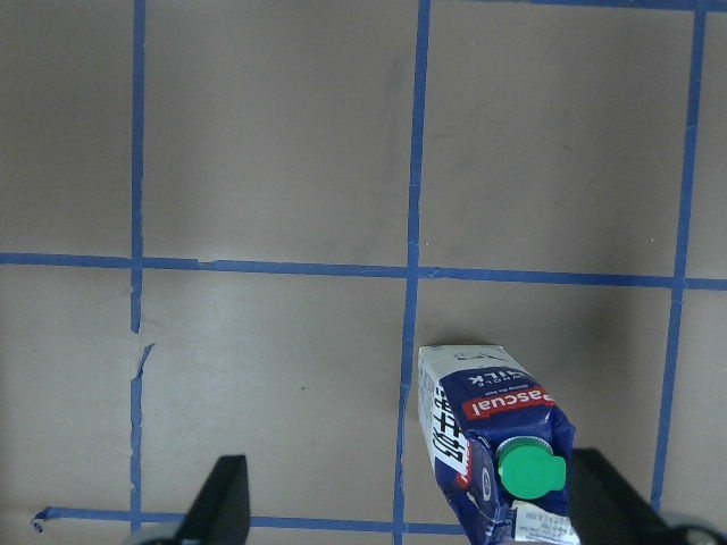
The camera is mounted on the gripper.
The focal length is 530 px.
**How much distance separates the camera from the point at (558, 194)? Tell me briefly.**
Approximately 0.461 metres.

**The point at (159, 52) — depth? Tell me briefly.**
About 0.449 metres.

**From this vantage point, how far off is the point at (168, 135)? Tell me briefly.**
Looks like 0.456 metres.

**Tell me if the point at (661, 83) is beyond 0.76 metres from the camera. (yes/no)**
no

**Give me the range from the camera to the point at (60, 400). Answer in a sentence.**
It's 0.478 metres away.

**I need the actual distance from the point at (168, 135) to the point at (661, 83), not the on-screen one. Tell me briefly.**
About 0.429 metres.

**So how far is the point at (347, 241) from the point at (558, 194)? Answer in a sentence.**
My estimate is 0.190 metres.

